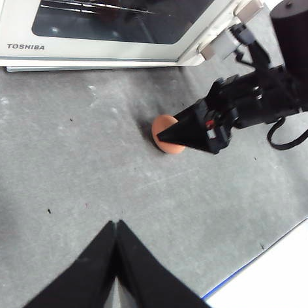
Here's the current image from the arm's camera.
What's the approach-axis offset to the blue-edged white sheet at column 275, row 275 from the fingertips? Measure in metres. 0.231
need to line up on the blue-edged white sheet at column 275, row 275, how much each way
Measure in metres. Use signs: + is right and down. [+0.223, +0.233]
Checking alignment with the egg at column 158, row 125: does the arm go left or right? right
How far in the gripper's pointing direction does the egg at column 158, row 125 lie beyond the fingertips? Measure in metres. 0.297
